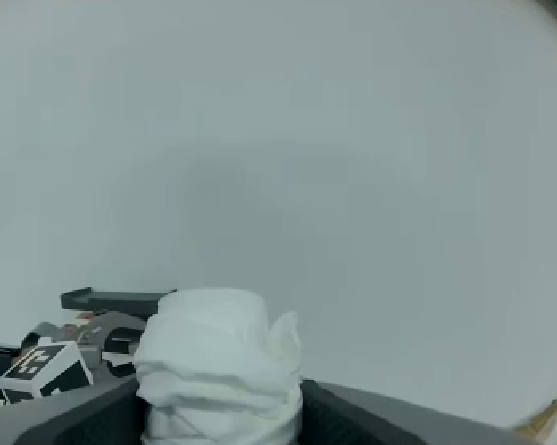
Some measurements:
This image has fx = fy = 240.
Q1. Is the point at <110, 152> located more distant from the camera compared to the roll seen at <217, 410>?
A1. Yes.

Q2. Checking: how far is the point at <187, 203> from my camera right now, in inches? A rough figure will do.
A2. About 15 inches.

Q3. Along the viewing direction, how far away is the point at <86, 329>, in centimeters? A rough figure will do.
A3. About 19 centimeters.

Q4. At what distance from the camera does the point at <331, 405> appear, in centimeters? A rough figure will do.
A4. About 6 centimeters.

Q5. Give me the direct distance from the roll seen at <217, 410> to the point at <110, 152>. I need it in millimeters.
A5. About 453 millimeters.

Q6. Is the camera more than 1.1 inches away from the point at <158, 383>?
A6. Yes.

